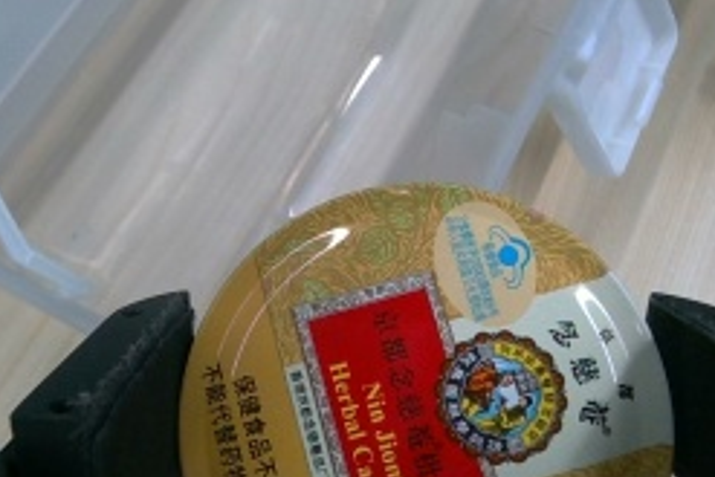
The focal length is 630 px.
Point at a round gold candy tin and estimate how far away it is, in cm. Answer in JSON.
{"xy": [426, 426], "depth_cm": 8.2}
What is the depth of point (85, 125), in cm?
28.7
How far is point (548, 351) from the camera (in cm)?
8.3
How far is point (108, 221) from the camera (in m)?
0.27
